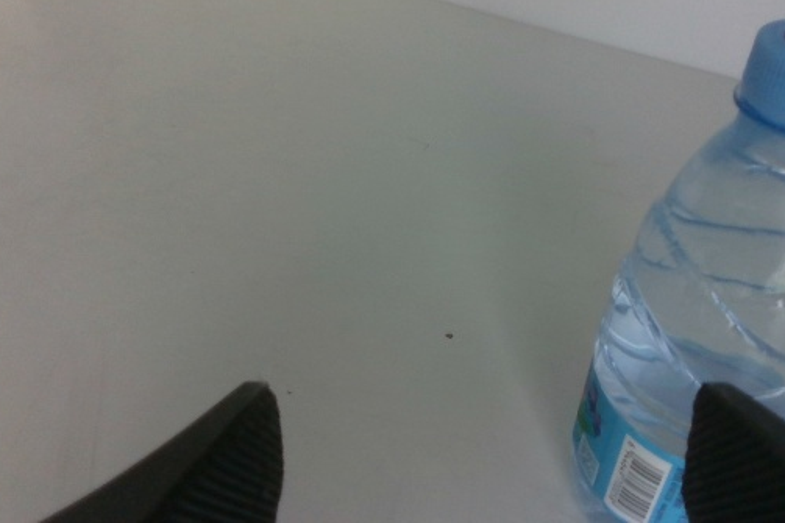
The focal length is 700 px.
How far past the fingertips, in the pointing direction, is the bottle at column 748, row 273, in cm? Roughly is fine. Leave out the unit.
5
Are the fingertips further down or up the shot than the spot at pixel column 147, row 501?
up
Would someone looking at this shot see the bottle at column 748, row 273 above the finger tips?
yes
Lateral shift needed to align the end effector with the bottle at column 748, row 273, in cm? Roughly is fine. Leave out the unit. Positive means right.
6
